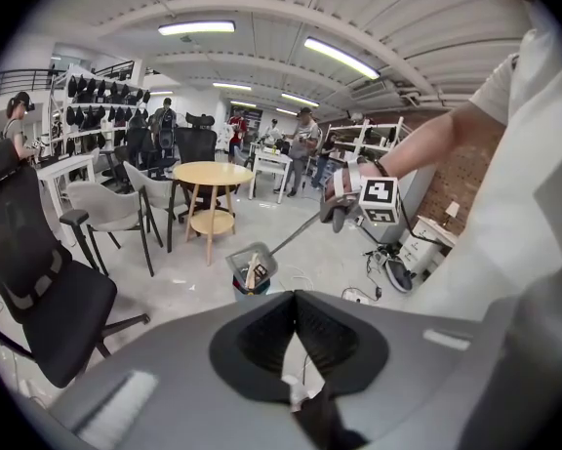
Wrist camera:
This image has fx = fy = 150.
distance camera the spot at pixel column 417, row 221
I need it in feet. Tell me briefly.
Maybe 6.0ft.
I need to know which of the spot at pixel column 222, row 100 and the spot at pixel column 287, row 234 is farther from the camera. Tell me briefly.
The more distant is the spot at pixel column 222, row 100.
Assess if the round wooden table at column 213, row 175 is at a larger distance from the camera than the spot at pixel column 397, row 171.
Yes.
